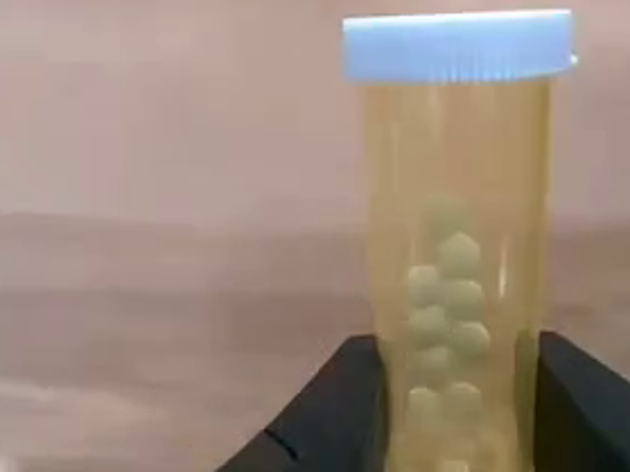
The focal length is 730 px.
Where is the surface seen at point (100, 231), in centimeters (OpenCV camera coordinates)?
(-4.5, -0.1, 16.1)

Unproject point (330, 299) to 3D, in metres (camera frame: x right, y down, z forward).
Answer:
(0.004, 0.013, 0.152)

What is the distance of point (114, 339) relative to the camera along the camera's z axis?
0.528 ft

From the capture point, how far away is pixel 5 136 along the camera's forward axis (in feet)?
0.539

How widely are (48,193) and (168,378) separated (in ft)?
0.156

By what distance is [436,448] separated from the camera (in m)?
0.099

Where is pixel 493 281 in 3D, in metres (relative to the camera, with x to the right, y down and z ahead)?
(0.023, 0.006, 0.093)

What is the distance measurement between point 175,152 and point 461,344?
0.086m

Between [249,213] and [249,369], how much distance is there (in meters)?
0.033

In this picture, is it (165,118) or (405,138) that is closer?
(405,138)

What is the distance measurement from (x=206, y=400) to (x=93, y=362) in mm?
26

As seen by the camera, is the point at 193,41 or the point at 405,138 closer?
the point at 405,138

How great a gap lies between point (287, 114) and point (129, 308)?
0.053m

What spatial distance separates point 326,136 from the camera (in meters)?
0.153

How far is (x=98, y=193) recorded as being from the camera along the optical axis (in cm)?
16.1

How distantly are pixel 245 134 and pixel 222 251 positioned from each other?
25 mm

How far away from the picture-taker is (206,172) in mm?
157

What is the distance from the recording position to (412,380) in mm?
98

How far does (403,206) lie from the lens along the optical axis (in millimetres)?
94

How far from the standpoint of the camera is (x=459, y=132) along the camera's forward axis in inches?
3.44

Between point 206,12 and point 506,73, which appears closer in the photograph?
point 506,73
